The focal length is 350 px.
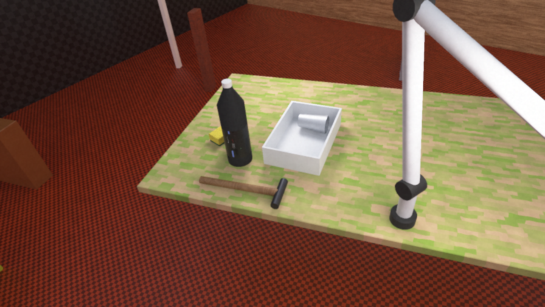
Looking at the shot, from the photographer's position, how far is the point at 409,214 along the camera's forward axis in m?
0.943

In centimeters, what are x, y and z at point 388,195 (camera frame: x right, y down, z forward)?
(35.7, 12.9, 106.4)

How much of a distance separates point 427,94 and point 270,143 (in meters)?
0.737

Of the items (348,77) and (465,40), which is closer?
(465,40)

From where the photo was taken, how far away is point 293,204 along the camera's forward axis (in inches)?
41.93

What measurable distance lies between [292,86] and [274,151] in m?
0.552

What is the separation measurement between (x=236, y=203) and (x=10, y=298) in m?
1.266

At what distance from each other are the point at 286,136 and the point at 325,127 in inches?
6.07

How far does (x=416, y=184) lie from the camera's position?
2.868 feet

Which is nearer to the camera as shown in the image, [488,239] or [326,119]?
[488,239]

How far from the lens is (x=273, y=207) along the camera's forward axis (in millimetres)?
1054

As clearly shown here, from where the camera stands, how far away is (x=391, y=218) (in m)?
0.974

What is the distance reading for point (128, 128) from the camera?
8.273ft

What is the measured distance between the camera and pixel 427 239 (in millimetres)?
937

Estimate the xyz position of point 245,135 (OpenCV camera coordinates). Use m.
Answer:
(-0.089, -0.059, 1.148)

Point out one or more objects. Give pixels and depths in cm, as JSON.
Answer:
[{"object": "hammer", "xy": [250, 188], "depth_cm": 110.1}, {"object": "cup", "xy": [314, 122], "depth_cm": 128.7}, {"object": "bottle", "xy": [234, 125], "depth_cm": 110.2}]

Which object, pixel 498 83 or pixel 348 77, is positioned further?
pixel 348 77

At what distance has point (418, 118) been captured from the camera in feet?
2.568
